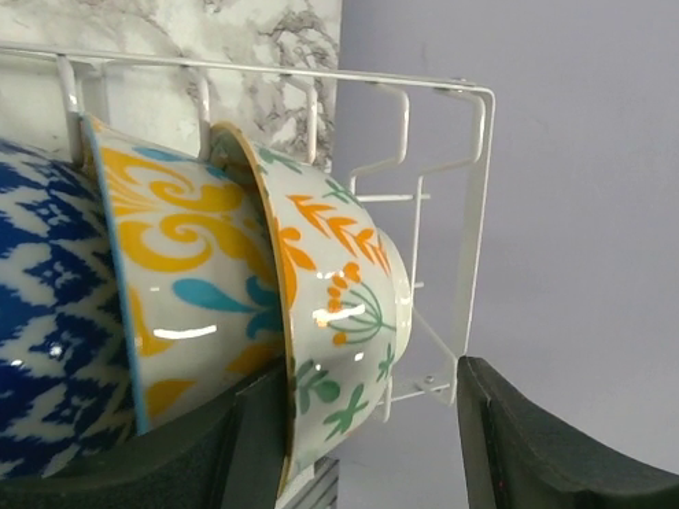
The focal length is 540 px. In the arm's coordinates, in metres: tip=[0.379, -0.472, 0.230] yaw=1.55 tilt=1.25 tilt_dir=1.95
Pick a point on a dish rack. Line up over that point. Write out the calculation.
Dish rack: at (82, 67)
Going straight down, the gripper lands at: (366, 365)
Offset right in the picture: about 0.114 m (measured parallel to the ground, though from here the point appears left of the landing spot)
Offset up in the picture: about 0.063 m
Picture right, in the arm's axes = (cos(yaw), sin(yaw)) = (cos(1.55), sin(1.55)) = (0.021, 1.000)
Picture up, in the arm's axes = (-sin(yaw), cos(yaw)) = (-1.000, 0.021)
Move = offset right * picture right + offset up * picture up = 0.114 * (0.021, 1.000) + 0.063 * (-1.000, 0.021) = (-0.061, 0.115) m
Goal = tip + move = (0.379, -0.472) + (-0.061, 0.115) = (0.318, -0.357) m
Length of the move = sqrt((-0.061)^2 + 0.115^2) = 0.130 m
Lined up before the move (within 0.02 m)? 0.130 >= 0.02, so no
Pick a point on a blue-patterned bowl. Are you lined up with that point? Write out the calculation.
Blue-patterned bowl: at (43, 368)
Going straight down, the gripper lands at: (366, 365)
Offset right in the picture: about -0.052 m
Offset up in the picture: about 0.023 m
Picture right, in the arm's axes = (cos(yaw), sin(yaw)) = (cos(1.55), sin(1.55)) = (0.021, 1.000)
Picture up, in the arm's axes = (-sin(yaw), cos(yaw)) = (-1.000, 0.021)
Move = offset right * picture right + offset up * picture up = -0.052 * (0.021, 1.000) + 0.023 * (-1.000, 0.021) = (-0.024, -0.052) m
Goal = tip + move = (0.379, -0.472) + (-0.024, -0.052) = (0.355, -0.524) m
Length of the move = sqrt((-0.024)^2 + (-0.052)^2) = 0.057 m
Lined up (within 0.02 m)? 0.057 >= 0.02, so no
